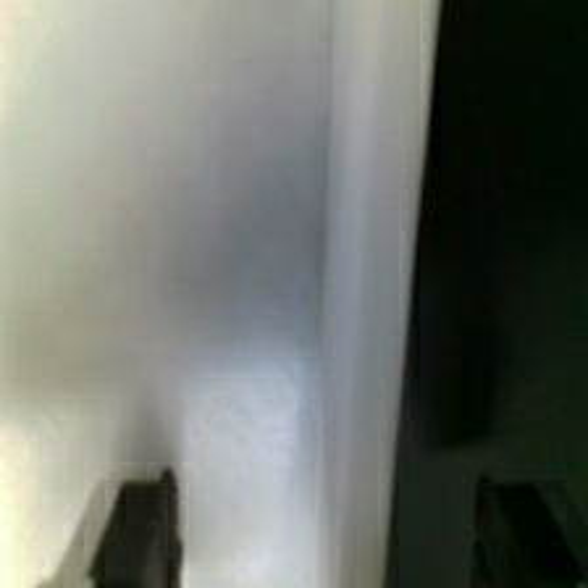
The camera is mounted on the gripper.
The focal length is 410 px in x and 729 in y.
1. Point to a blurred white panel. (Use "not visible" if it's out of view.)
(237, 263)
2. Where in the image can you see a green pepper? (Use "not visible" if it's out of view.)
not visible
